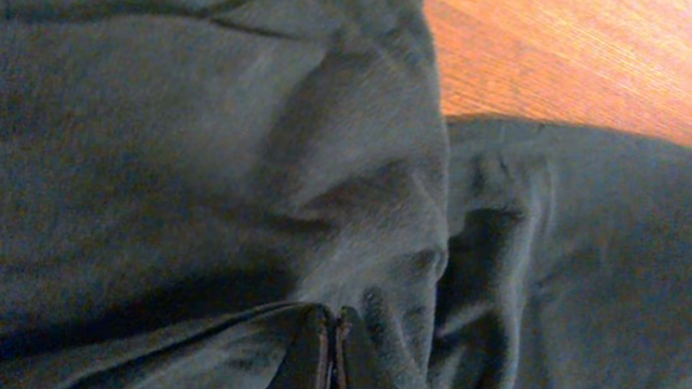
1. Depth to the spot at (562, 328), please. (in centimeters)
20.4 centimeters
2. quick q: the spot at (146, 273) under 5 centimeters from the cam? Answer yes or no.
No
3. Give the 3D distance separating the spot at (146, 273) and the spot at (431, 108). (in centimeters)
11.9 centimeters
